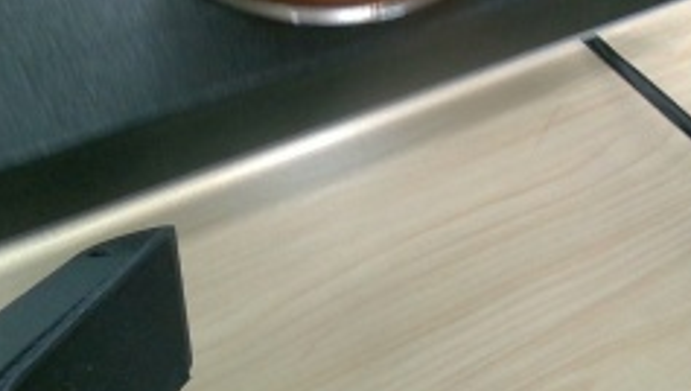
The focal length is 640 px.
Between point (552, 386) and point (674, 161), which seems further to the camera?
point (674, 161)

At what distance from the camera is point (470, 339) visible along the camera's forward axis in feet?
0.949

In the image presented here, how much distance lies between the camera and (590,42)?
417 millimetres

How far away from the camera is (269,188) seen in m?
0.342

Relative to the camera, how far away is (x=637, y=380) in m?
0.276

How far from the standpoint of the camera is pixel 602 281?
30.8 centimetres

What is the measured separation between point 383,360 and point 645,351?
125 mm

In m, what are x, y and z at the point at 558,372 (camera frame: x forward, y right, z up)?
(0.279, 0.098, -0.081)

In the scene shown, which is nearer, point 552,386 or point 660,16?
point 552,386

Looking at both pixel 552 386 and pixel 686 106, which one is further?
pixel 686 106

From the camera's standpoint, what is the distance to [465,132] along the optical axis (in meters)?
0.369

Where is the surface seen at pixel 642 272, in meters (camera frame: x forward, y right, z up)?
(0.311, 0.154, -0.040)

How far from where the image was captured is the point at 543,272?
0.311m

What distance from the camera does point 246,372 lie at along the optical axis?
281 mm

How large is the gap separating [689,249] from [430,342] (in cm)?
15.4

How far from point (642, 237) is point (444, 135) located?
0.408ft

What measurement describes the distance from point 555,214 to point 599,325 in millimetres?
67

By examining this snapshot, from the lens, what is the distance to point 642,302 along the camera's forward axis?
30.1cm

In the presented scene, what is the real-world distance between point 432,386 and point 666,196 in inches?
7.01

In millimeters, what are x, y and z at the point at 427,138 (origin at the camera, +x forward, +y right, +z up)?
(366, 48, 33)

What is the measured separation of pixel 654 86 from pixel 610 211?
113 millimetres
